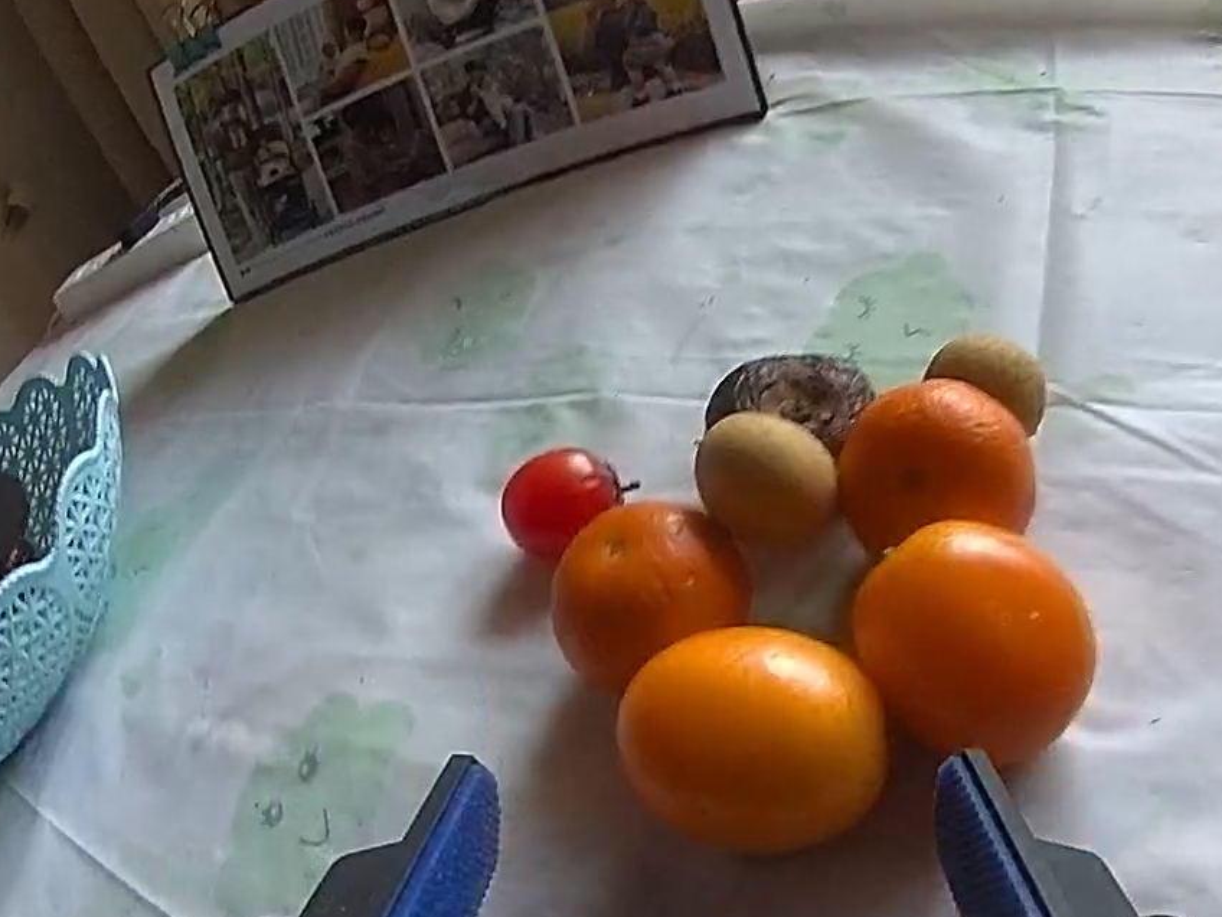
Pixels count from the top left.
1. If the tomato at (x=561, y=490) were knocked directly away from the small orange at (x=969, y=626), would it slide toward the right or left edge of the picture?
left
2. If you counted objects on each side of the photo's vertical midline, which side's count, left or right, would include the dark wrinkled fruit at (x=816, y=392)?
right
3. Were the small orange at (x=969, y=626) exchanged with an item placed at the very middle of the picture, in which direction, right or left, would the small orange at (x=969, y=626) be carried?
left
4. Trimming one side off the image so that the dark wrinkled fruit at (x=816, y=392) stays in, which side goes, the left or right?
left
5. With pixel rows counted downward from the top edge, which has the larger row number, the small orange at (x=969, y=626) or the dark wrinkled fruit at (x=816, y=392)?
the small orange
